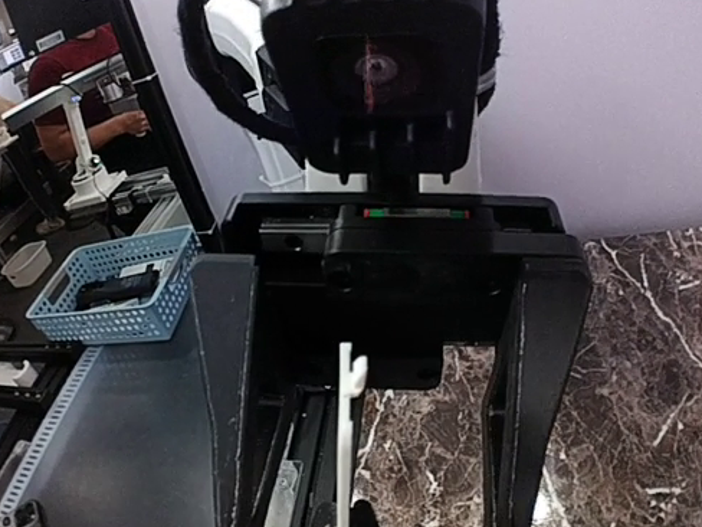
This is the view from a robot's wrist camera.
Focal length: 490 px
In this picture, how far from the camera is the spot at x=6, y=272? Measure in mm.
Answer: ~2488mm
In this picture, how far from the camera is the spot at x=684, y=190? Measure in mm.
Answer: ~687mm
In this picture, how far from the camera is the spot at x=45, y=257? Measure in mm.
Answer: ~2553mm
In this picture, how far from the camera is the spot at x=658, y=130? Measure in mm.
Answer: ~636mm
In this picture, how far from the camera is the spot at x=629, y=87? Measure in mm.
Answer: ~606mm
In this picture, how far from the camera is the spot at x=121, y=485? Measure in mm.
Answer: ~519mm
